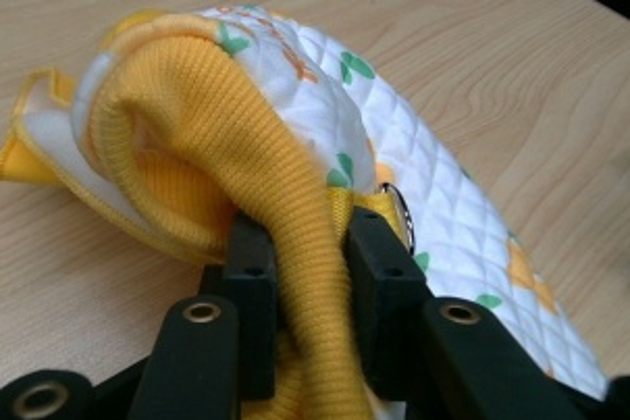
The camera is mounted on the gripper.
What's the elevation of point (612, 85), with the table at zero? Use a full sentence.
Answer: Point (612, 85) is 0.0 centimeters above the table.
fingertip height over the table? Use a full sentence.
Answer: The fingertips are 6.2 centimeters off the table.
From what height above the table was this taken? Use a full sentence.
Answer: The camera is 15.9 centimeters above the table.
